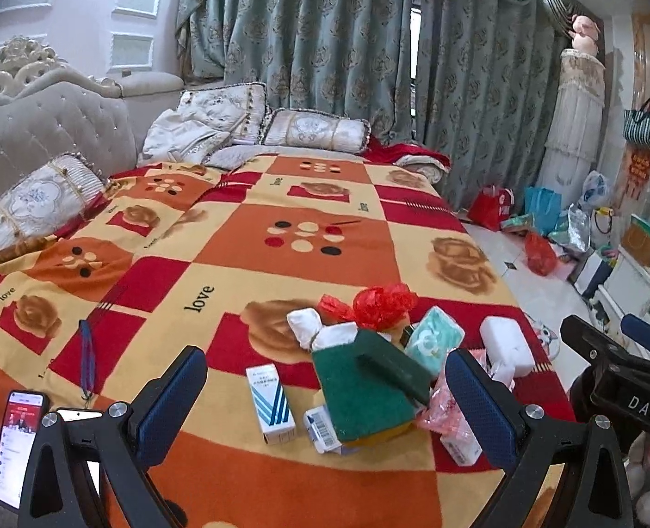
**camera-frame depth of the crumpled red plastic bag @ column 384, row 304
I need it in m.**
0.327

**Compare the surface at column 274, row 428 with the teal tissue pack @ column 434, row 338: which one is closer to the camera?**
surface at column 274, row 428

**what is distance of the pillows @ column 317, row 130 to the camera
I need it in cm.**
157.9

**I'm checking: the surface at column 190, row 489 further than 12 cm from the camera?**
Yes

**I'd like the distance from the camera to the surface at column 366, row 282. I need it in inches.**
16.9

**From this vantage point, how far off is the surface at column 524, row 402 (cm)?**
25.3

